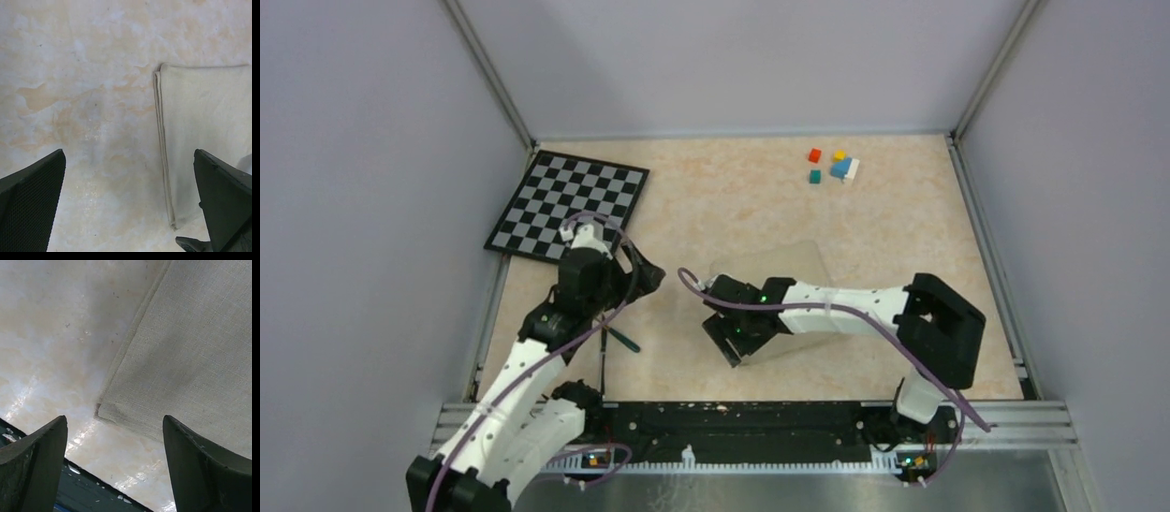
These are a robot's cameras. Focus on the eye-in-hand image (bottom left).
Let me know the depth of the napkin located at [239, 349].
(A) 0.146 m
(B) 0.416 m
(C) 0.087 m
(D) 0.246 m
(A)
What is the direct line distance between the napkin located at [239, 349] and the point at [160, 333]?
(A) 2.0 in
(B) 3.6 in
(A)
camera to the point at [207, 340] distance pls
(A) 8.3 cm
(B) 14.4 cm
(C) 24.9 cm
(B)
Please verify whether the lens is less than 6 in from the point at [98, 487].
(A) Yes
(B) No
(B)
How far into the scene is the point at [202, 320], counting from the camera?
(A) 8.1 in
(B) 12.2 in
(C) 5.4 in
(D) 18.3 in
(C)
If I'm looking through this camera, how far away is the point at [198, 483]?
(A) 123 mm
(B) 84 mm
(B)
